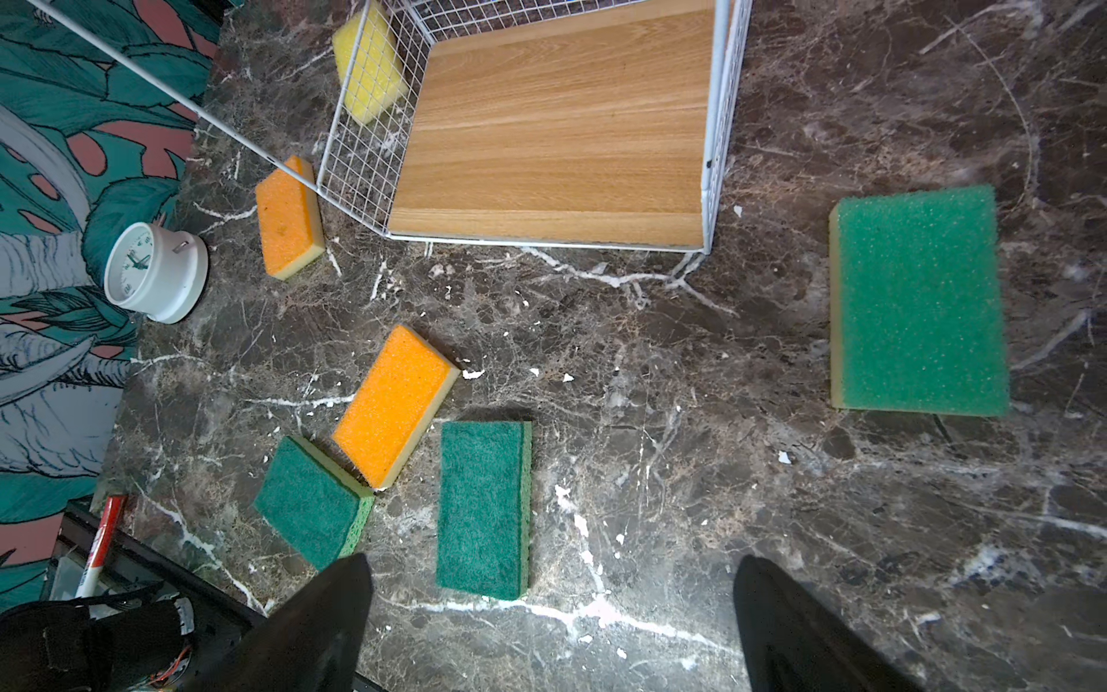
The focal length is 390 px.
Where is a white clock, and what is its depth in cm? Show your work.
Location: (156, 273)
Edges: (140, 313), (172, 231)
Apparent span = √((172 - 140)² + (313 - 231)²) = 88 px
Actual span ≈ 10.1 cm
Depth = focal length × actual span / apparent span = 390 × 10.1 / 88 = 44.8 cm
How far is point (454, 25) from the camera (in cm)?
38.5
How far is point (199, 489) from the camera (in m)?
0.442
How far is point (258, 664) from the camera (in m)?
0.062
